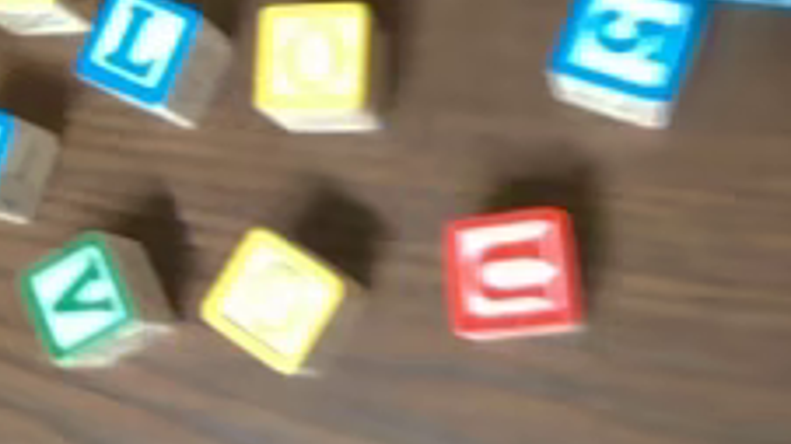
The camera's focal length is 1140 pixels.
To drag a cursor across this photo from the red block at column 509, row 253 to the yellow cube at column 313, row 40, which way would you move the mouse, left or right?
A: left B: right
A: left
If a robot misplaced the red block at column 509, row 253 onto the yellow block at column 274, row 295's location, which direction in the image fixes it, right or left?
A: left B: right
B: right
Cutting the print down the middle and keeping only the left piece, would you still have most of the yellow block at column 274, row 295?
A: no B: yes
B: yes
